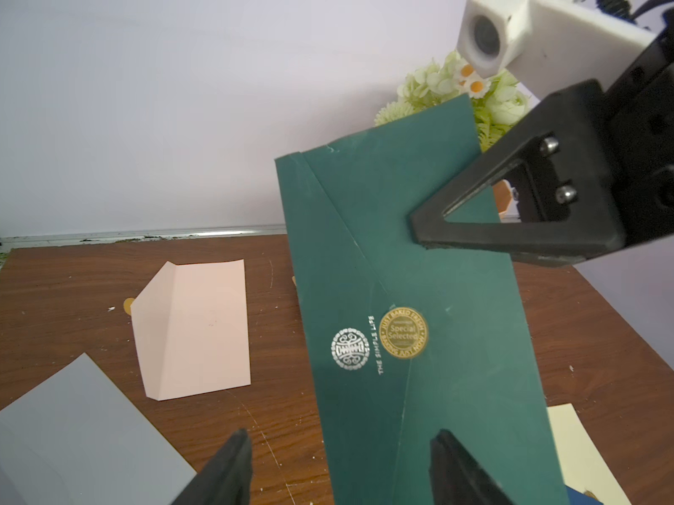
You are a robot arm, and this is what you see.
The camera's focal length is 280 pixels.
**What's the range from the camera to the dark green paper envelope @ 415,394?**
It's roughly 14.8 centimetres from the lens.

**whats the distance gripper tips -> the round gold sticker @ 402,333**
Close to 6.8 centimetres.

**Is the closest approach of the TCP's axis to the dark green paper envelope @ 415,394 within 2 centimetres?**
no

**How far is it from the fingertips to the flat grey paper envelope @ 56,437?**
Something like 39.8 centimetres.

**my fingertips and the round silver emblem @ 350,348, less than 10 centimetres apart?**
yes

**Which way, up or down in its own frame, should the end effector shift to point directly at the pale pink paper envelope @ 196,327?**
To aim directly at the pale pink paper envelope @ 196,327, the end effector must shift, in its own frame, down.

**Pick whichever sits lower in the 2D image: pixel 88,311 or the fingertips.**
In the 2D image, the fingertips appear lower than pixel 88,311.

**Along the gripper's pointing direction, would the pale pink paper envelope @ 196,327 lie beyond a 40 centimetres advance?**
no

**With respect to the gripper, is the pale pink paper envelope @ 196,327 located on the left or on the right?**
left

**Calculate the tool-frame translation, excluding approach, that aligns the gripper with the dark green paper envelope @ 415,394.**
It's 4.0 centimetres to the right and 3.1 centimetres down in the gripper's frame.

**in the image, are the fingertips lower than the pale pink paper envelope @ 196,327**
Yes.

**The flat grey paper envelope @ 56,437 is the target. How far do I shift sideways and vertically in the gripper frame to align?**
In the tool frame, pointing the fingers straight at the flat grey paper envelope @ 56,437 calls for a shift of 31.2 centimetres to the left and 20.2 centimetres down.

